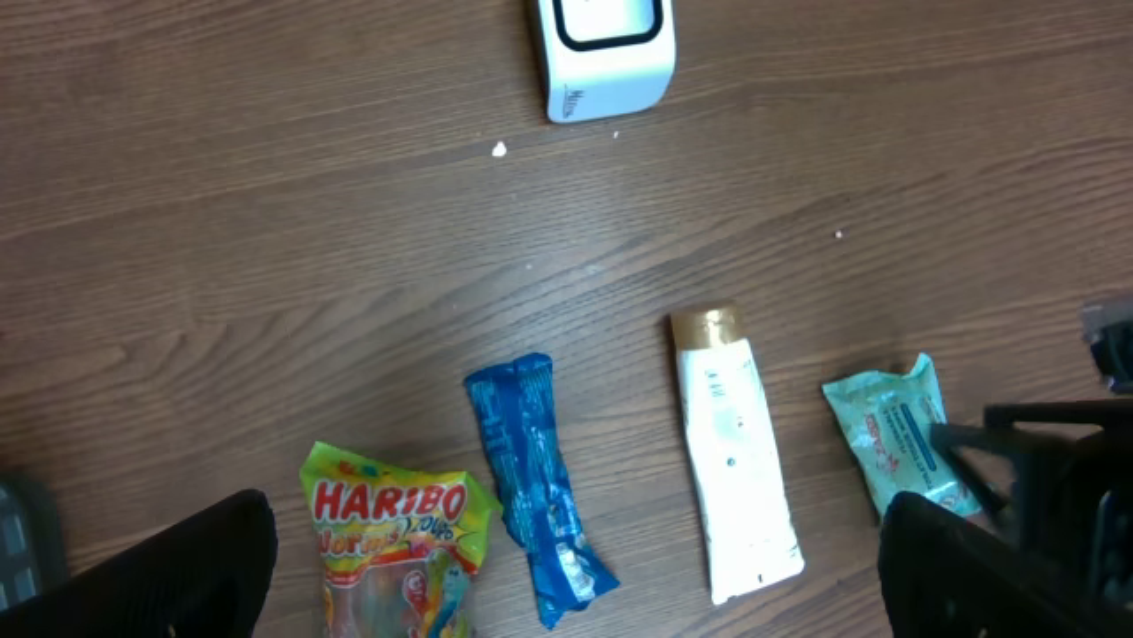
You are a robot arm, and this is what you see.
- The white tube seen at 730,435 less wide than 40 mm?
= No.
